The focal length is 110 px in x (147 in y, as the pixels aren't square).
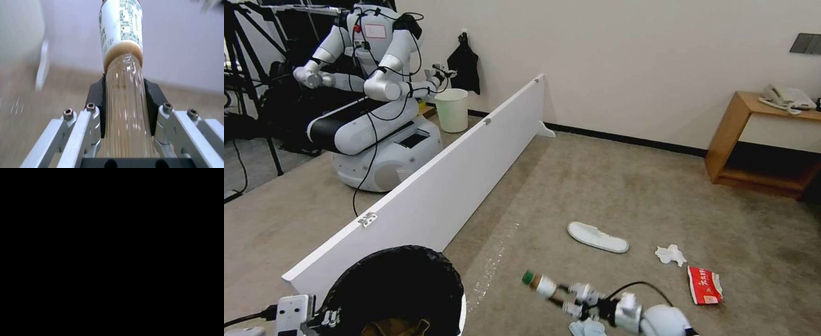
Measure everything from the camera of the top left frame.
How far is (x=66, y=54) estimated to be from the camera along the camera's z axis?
603 millimetres

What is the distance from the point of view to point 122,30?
123 mm

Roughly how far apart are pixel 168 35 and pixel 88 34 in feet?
1.432

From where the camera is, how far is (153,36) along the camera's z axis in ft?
2.033

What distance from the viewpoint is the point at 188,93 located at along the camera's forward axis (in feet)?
2.329

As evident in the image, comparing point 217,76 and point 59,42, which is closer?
point 59,42

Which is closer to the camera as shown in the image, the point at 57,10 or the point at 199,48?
the point at 57,10

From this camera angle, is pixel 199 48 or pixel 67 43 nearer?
pixel 67 43

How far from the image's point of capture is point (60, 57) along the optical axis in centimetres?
60.6

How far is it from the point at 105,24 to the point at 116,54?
0.118 ft

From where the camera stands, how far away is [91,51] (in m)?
0.615

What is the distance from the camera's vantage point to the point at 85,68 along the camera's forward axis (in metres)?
0.648

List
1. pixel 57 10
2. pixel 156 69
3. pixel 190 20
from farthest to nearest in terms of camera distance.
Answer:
pixel 156 69 > pixel 190 20 > pixel 57 10

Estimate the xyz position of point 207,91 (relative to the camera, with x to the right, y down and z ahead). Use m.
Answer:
(0.662, 0.045, 0.790)

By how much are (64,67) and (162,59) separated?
22.45 inches

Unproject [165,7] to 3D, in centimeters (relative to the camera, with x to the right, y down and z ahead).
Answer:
(26.1, -27.9, 55.8)

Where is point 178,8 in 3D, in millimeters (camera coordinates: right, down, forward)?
(327, -280, 567)

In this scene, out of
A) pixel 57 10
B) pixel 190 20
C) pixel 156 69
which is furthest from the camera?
pixel 156 69

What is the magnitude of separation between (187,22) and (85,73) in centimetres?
58.2

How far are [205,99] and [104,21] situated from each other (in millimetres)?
842

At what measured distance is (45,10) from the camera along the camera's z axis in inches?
19.70

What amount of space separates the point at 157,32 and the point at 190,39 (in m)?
0.215

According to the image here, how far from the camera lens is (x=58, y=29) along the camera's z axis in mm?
542
